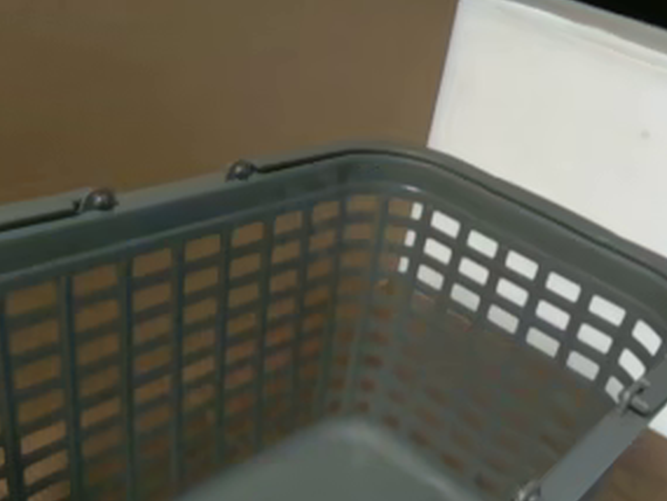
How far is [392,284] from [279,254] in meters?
0.11

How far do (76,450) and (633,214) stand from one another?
54.8 cm

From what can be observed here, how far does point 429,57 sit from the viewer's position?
825 mm

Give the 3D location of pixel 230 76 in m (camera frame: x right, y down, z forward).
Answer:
(-0.081, -0.141, 0.641)

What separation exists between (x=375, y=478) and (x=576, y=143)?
15.52 inches

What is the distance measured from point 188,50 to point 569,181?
15.91 inches

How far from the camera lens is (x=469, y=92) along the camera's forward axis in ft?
2.76

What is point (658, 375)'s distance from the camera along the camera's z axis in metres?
0.35

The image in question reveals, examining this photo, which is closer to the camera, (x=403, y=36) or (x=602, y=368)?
(x=602, y=368)

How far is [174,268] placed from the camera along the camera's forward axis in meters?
0.47

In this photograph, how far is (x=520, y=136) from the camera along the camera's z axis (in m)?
0.81

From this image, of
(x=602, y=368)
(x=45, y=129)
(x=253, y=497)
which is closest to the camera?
(x=602, y=368)

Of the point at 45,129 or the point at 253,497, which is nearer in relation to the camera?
the point at 45,129

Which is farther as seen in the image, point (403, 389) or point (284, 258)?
point (403, 389)

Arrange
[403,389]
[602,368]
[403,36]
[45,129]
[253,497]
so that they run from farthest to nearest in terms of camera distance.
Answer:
[403,36]
[403,389]
[253,497]
[45,129]
[602,368]

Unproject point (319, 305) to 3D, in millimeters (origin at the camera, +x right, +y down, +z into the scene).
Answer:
(-9, 44, 602)

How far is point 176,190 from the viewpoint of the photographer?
46.7 cm

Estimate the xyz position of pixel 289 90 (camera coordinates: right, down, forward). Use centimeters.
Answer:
(-3.7, -14.2, 69.6)

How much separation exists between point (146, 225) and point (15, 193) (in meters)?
0.15

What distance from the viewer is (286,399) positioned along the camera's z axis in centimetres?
61.4

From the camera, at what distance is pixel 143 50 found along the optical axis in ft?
1.89

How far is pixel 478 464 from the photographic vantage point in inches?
23.29

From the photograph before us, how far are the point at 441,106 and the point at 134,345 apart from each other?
20.40 inches
